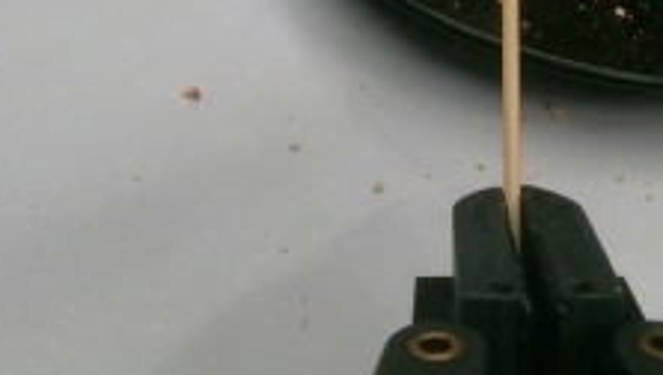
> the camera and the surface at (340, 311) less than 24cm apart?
yes
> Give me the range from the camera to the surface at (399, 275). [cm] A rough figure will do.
approximately 14cm
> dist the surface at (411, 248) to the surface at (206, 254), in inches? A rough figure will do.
approximately 2in
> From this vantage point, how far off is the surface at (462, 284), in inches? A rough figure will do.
approximately 3in
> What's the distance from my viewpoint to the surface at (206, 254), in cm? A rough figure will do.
approximately 15cm
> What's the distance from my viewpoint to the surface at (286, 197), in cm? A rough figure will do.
approximately 16cm
